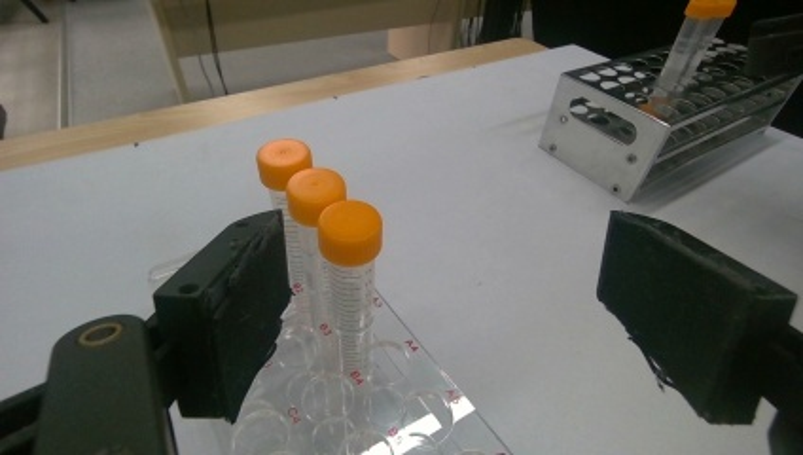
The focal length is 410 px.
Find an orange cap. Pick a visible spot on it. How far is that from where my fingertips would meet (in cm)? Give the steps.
Where the fingertips would meet: at (437, 234), depth ≈ 11.2 cm
Orange cap: at (349, 222), depth ≈ 13.0 cm
Forward = object depth - fingertip depth = 13.0 - 11.2 = 1.8 cm
Right of the fingertips ≈ -2.6 cm
Down from the fingertips ≈ -0.3 cm
Total distance = √(forward² + right² + down²) = √(1.8² + (-2.6)² + (-0.3)²) = 3.2 cm
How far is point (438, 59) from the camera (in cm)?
59.8
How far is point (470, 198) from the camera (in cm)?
33.8
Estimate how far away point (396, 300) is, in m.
0.258
